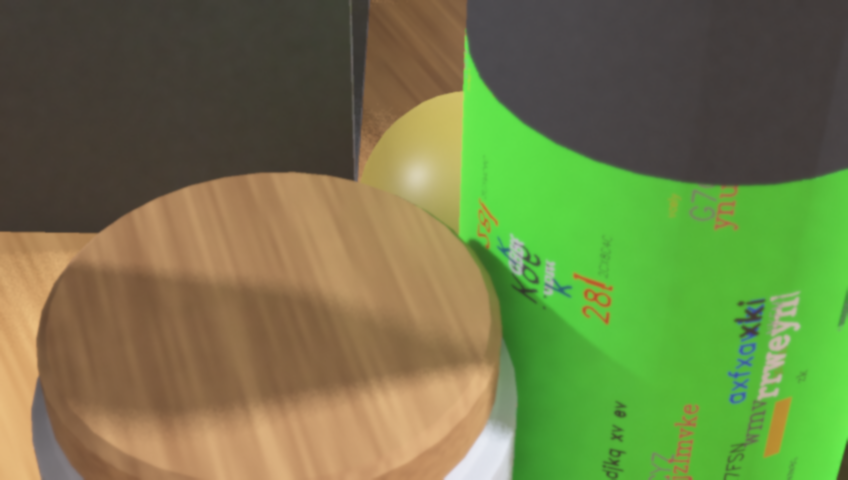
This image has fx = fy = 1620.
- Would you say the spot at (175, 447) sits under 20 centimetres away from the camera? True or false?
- False
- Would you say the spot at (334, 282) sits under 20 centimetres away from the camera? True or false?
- False
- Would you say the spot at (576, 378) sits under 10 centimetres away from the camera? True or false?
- False
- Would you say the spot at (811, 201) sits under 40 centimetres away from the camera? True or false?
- True
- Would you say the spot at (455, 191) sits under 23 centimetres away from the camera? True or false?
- False
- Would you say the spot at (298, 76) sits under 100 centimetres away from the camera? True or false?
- True
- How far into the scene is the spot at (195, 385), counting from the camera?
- Approximately 27.4 centimetres.
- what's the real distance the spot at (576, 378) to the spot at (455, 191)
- Best guess: 11.9 centimetres.
